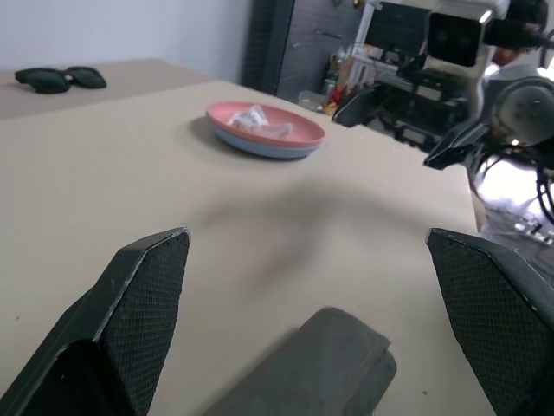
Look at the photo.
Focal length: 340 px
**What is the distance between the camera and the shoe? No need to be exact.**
No shoe in this image.

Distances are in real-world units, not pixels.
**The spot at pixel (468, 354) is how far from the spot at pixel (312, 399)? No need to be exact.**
5 inches.

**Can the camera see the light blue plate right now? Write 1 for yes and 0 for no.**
1

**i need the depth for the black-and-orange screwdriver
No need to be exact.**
No black-and-orange screwdriver in view.

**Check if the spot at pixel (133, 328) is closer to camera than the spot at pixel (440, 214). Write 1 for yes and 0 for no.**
1

